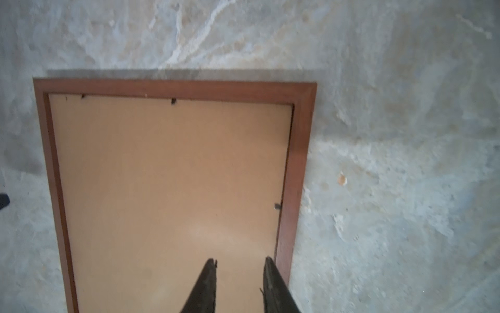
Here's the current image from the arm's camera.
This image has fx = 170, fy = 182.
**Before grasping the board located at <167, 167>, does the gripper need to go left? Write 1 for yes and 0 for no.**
1

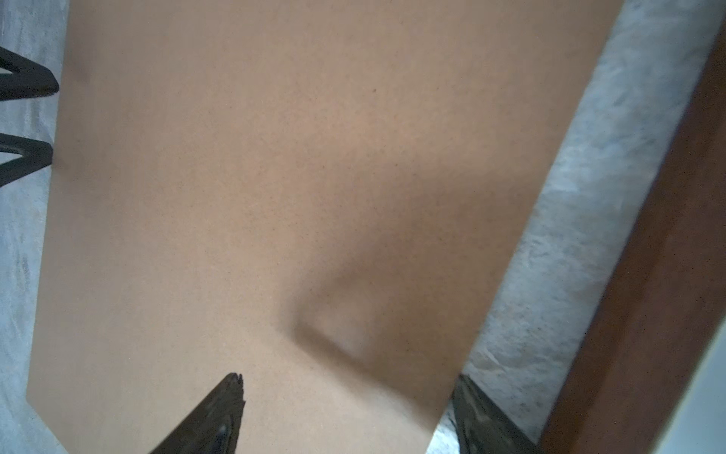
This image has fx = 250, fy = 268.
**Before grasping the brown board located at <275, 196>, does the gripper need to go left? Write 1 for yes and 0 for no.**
1

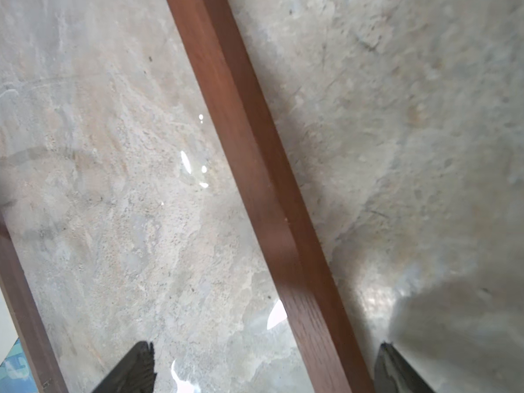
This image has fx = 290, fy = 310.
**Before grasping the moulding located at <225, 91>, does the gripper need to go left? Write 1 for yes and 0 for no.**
1

